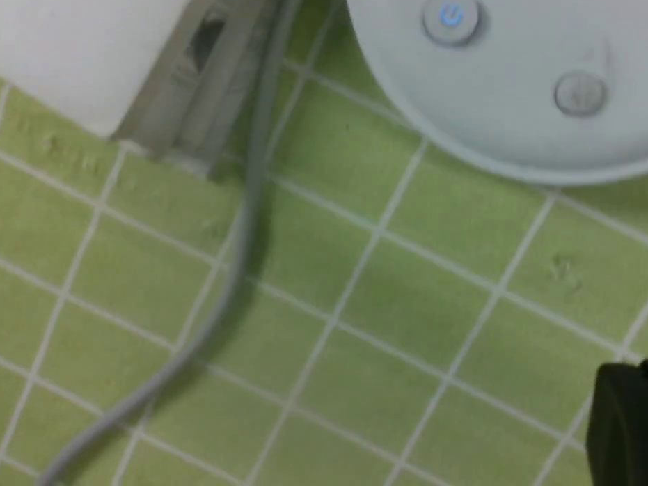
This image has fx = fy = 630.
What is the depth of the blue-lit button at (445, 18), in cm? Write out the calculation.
Real size ≈ 1.5 cm
Edge pixels: (423, 18), (479, 18)
Apparent size = 479 - 423 = 56 px
Distance from the camera = focal length × real size / apparent size = 630 × 1.5 / 56 = 16.9 cm
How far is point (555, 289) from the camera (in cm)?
22.0
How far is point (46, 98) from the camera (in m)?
0.182
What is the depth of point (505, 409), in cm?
22.8
